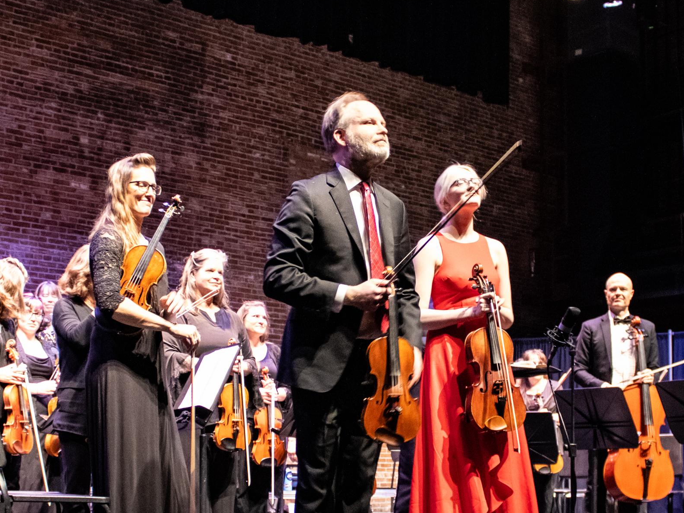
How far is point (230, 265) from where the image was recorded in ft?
38.4

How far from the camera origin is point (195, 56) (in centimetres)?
1169

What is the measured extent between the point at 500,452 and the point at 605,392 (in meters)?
1.93

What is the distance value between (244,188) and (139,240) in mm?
7952

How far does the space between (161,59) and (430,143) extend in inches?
151

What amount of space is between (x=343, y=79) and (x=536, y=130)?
138 inches

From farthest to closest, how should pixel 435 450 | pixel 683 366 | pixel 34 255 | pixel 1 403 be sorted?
pixel 683 366 > pixel 34 255 > pixel 1 403 > pixel 435 450

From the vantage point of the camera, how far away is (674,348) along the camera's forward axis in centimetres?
1342

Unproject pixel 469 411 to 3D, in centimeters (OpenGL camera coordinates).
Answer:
(45, -55, -394)

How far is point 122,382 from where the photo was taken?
3941 mm

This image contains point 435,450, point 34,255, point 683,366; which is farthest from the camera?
point 683,366

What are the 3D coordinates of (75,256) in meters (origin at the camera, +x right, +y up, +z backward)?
(-1.15, 0.00, -4.80)

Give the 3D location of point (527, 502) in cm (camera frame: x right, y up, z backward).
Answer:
(67, -90, -403)

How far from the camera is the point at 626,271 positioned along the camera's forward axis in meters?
14.4

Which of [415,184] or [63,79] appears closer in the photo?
[63,79]

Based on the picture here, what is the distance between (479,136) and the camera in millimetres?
14483

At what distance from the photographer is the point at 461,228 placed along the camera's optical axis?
434cm

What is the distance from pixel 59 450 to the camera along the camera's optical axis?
20.5 ft

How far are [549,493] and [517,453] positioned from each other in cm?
379

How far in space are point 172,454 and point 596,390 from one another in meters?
2.59

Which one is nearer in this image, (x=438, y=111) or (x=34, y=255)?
(x=34, y=255)

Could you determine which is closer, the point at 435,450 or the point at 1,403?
the point at 435,450

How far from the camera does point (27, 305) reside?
21.6ft
